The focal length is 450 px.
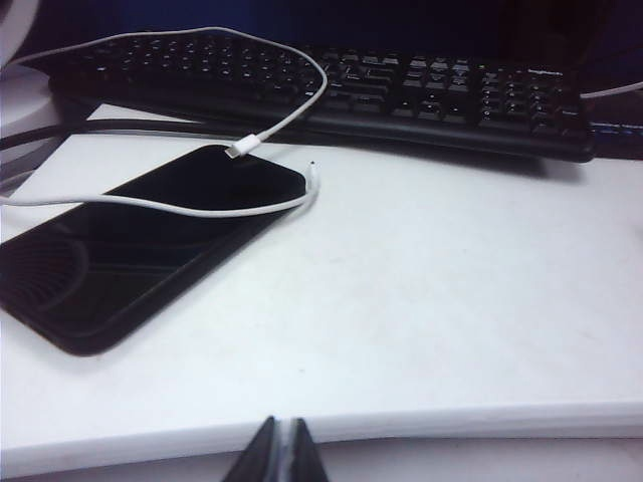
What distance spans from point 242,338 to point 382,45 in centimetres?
44.0

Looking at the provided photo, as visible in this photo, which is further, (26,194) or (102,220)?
(26,194)

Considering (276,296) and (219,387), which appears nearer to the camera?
(219,387)

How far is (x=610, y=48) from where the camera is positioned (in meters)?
0.514

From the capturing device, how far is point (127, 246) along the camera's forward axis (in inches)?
8.80

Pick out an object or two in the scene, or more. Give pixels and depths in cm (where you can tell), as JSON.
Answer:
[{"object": "table", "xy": [432, 302], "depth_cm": 22.6}, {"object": "thin white charging cable", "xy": [263, 136]}, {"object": "black phone", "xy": [132, 252], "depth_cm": 22.0}, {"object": "keyboard", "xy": [332, 90], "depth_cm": 37.2}]

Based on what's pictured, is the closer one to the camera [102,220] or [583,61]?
[102,220]

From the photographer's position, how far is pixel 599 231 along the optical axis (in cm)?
29.1

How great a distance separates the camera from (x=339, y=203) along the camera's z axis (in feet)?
0.963

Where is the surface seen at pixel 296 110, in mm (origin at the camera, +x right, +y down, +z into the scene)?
(-25, -99, 344)

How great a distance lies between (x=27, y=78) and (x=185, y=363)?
1.203ft

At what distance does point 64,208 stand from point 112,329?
0.116m

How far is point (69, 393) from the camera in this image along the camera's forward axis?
6.74 inches

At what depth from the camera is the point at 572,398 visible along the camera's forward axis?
7.38 inches

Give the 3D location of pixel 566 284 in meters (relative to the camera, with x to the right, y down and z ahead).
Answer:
(0.126, 0.023, 0.245)

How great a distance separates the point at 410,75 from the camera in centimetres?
40.1

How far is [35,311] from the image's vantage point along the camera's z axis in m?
0.186

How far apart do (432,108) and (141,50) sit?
0.281m
